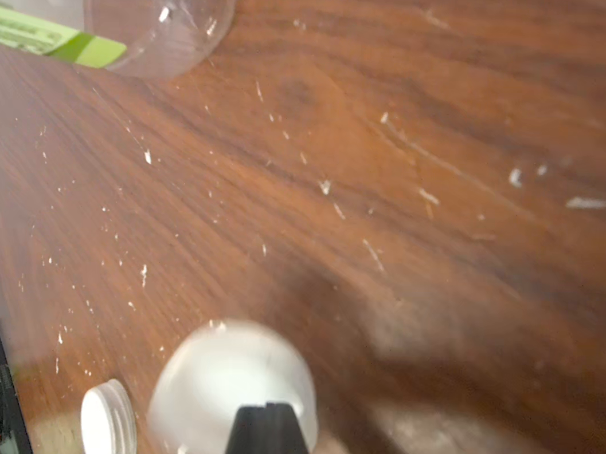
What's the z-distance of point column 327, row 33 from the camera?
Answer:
9.8 cm
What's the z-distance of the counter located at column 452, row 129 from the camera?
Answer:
8.1 cm
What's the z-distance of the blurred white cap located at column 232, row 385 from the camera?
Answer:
11.2 cm
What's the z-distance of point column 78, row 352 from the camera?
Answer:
22.1 cm
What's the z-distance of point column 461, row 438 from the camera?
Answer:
8.3 cm
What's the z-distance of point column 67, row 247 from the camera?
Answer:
22.8 cm
